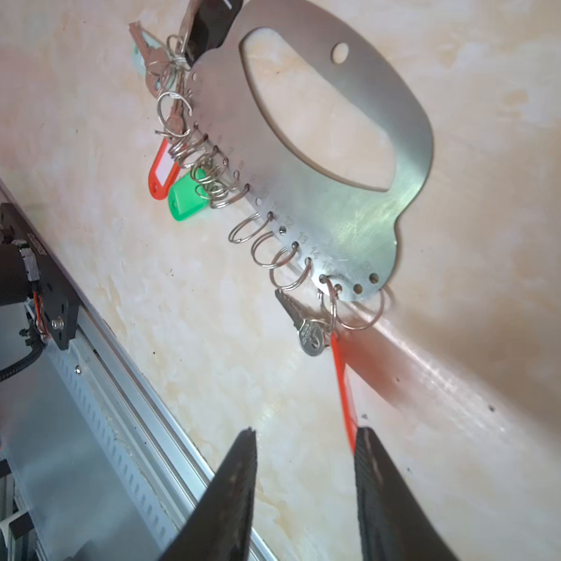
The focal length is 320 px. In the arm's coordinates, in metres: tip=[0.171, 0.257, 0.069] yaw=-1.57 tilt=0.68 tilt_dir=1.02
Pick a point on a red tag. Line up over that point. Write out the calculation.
Red tag: pixel (346, 387)
Spot straight below the gripper: (373, 370)
Gap right in the picture ≈ -0.014 m
Gap up in the picture ≈ -0.012 m
Picture right, in the arm's axes = (cos(yaw), sin(yaw)) = (cos(-1.57), sin(-1.57)) = (0.001, -1.000)
Picture up, in the arm's axes = (-sin(yaw), cos(yaw)) = (1.000, 0.001)
Move = gap right × picture right + gap up × picture up = -0.014 × (0.001, -1.000) + (-0.012) × (1.000, 0.001) = (-0.012, 0.014) m
Goal = tip + move = (0.171, 0.257) + (-0.012, 0.014) = (0.159, 0.271) m
Length of the move = √((-0.012)² + 0.014²) = 0.018 m
Lined up before moving (within 0.02 m)? 0.018 < 0.02, so yes
